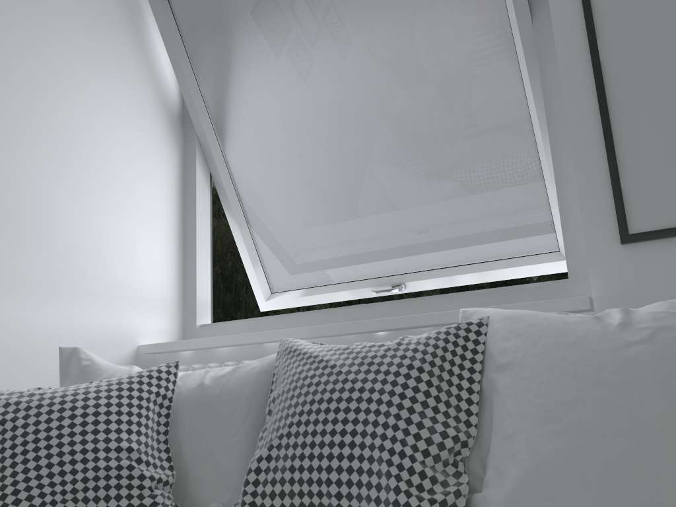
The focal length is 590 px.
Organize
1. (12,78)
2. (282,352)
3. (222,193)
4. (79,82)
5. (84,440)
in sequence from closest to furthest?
1. (84,440)
2. (282,352)
3. (12,78)
4. (79,82)
5. (222,193)

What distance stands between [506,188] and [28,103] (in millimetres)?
1513

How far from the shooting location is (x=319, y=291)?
7.71 ft

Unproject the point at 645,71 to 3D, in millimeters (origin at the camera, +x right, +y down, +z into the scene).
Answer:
(729, -430, 1385)

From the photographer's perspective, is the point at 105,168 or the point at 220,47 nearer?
the point at 105,168

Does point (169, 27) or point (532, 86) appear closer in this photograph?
point (532, 86)

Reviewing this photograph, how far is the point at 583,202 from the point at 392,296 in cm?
504

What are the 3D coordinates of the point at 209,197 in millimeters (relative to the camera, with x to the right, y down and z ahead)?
(-509, -224, 2321)

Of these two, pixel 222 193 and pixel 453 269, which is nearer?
pixel 453 269

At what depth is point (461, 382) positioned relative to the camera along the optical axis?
108 centimetres

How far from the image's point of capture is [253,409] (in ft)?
4.28

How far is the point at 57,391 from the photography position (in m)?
1.23

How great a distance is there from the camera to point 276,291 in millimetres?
2463

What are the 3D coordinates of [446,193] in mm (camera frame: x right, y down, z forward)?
(374, -208, 2014)

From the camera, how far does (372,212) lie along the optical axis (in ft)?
7.06

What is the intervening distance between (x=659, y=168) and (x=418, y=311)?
0.73m

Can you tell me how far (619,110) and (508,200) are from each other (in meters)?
0.57

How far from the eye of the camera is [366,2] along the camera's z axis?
1.90 m

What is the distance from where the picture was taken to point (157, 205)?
2.16 m

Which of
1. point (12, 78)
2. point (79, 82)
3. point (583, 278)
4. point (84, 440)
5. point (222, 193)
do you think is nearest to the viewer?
point (84, 440)

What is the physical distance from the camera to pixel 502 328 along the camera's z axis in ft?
3.59

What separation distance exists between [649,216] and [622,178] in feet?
0.35

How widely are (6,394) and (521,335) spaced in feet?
3.43
